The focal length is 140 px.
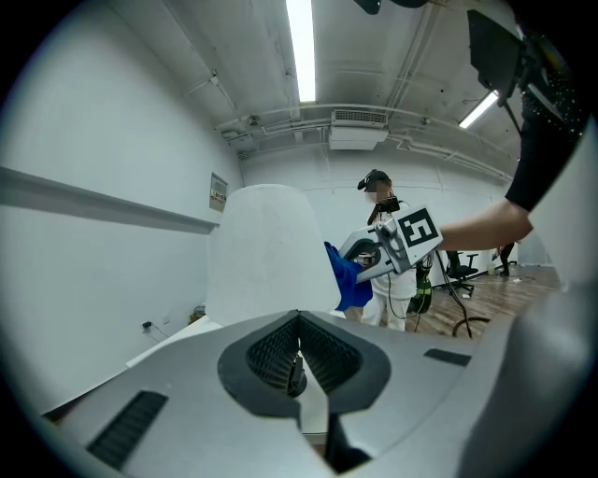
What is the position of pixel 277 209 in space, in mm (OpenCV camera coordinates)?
(-27, -36, 173)

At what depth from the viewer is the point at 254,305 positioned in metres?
0.133

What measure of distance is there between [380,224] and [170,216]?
188.8 cm

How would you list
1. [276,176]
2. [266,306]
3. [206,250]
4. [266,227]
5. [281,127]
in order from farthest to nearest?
1. [276,176]
2. [281,127]
3. [206,250]
4. [266,227]
5. [266,306]

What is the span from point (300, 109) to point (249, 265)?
269.7 cm

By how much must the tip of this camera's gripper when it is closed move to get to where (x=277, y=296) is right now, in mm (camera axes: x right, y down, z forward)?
(-32, 8, 31)

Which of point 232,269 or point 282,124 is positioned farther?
point 282,124

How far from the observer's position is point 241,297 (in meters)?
0.136

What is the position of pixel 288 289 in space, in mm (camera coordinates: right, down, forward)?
(-13, 56, 146)

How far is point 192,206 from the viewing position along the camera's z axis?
1.439 metres

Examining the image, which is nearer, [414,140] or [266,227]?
[266,227]

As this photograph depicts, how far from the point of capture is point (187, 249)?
145.8 cm

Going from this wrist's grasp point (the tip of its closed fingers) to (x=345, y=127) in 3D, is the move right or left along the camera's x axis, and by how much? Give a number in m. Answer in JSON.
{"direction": "right", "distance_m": 0.697}

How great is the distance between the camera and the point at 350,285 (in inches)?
9.21

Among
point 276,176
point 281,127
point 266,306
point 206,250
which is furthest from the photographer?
point 276,176

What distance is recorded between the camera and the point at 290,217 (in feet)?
0.580

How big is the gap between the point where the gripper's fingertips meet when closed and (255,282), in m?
0.064

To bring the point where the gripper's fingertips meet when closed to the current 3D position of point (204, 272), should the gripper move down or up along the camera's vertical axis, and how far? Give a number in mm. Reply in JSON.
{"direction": "down", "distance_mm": 414}

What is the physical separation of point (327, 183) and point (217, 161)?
1896 millimetres

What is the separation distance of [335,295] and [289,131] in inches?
109.17

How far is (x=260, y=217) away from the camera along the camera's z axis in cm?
16.5

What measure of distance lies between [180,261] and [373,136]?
3.341 meters

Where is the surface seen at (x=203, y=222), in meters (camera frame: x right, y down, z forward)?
(-1.348, -0.215, 1.739)

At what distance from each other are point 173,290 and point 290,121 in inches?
114.84

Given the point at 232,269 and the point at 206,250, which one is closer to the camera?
the point at 232,269

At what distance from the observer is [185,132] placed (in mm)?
1190

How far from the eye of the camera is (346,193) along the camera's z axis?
7.904 feet
